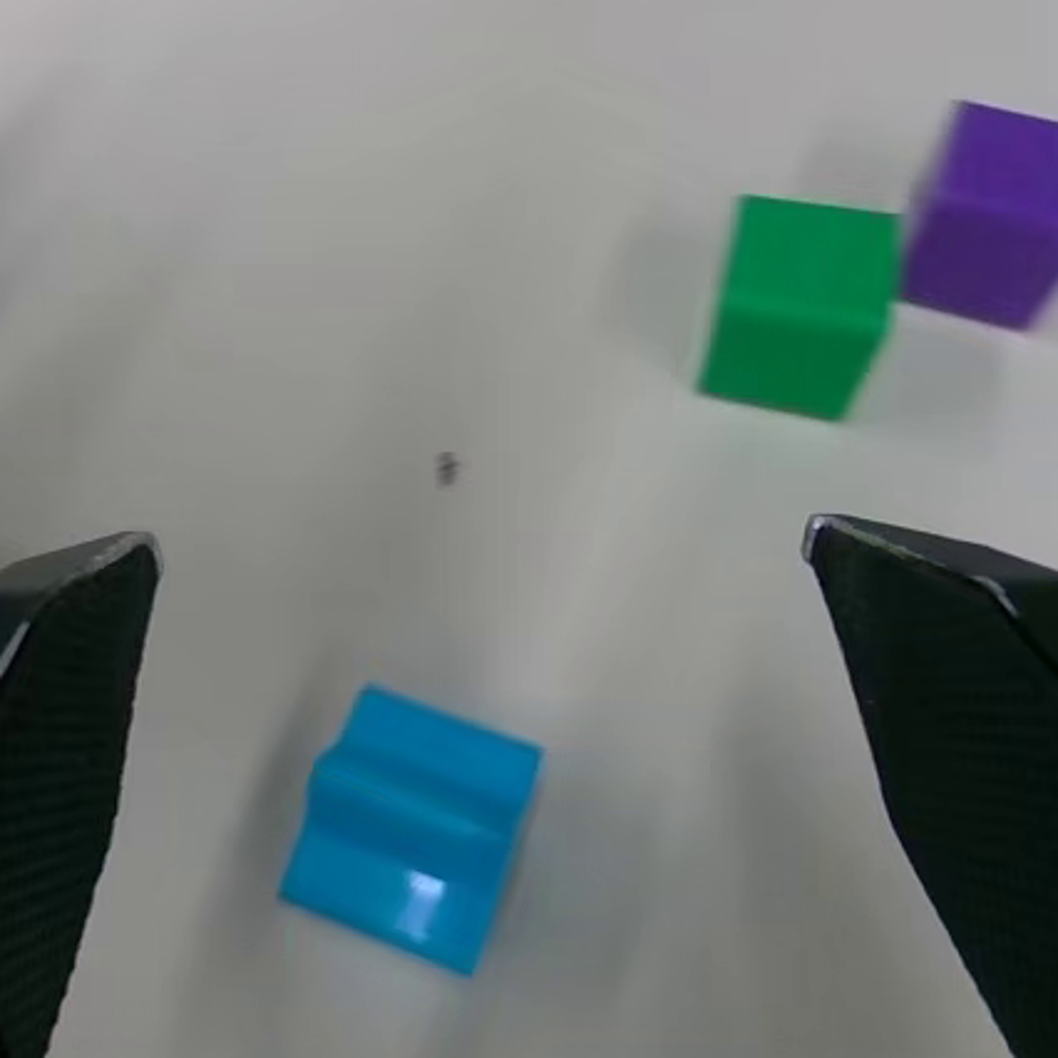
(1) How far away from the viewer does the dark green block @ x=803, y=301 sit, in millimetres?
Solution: 172 mm
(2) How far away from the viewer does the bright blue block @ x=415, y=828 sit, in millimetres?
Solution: 145 mm
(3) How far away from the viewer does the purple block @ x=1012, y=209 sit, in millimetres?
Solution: 180 mm
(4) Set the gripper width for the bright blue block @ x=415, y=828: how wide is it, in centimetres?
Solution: 3.2 cm
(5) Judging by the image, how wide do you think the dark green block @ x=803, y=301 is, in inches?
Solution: 1.2 in
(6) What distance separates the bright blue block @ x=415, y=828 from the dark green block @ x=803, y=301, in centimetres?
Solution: 11.2 cm
